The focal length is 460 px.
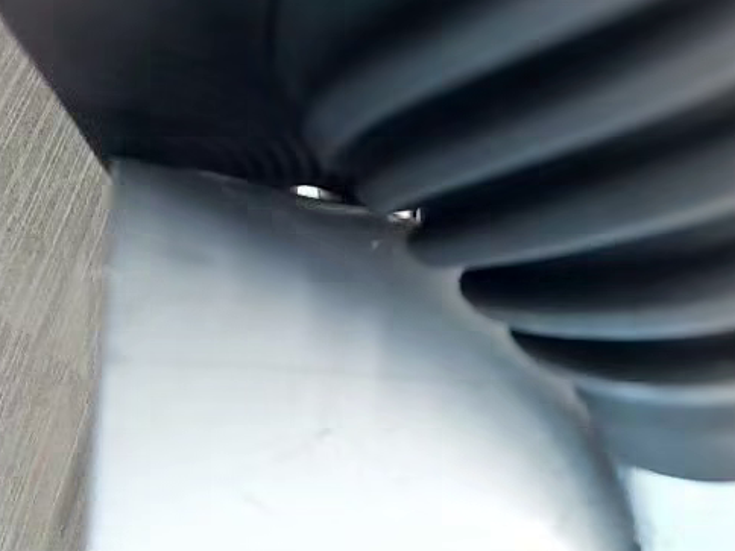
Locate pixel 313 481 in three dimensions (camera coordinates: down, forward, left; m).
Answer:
(0.032, 0.068, 0.008)

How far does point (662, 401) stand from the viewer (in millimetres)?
59

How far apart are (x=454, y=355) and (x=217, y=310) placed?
0.044 m

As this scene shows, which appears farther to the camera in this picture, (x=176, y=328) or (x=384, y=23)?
(x=176, y=328)

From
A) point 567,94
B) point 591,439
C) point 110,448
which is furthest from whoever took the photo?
point 591,439

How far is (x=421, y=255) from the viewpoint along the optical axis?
0.247ft

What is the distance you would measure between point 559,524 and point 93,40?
0.340 feet

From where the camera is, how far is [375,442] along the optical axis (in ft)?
0.245

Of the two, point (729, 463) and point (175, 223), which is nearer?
point (729, 463)

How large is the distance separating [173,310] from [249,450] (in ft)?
0.090

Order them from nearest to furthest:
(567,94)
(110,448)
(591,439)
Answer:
(567,94), (110,448), (591,439)

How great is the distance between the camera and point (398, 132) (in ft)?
0.188

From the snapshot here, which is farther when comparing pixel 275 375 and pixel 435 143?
pixel 275 375

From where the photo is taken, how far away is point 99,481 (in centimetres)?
6.3

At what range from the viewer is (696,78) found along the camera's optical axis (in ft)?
0.137

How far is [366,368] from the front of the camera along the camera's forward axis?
8.0cm

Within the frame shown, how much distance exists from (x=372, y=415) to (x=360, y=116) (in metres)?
0.047

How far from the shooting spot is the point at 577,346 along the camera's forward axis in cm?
6.8

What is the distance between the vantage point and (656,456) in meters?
0.065

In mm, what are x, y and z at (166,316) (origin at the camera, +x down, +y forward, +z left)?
(7, 77, 34)

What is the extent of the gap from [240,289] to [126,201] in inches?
1.17

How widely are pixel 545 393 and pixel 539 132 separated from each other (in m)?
0.059

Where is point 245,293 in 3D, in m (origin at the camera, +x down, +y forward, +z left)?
(0.003, 0.084, 0.022)
